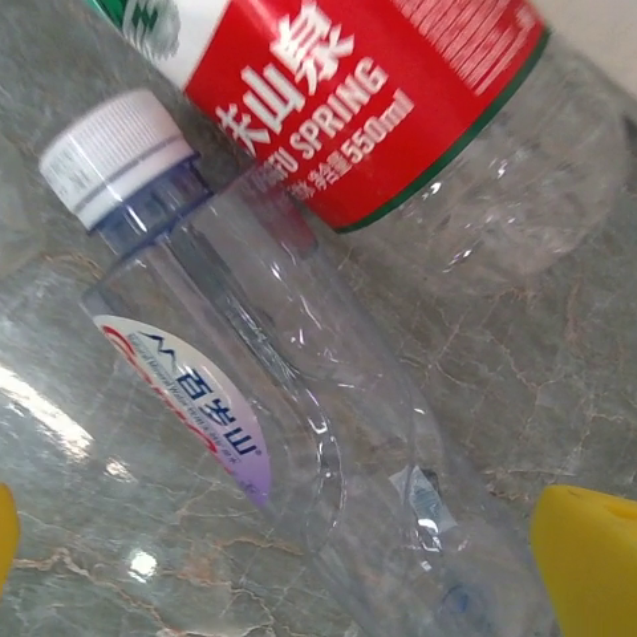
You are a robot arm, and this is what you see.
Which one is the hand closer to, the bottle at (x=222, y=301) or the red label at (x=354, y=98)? The bottle.
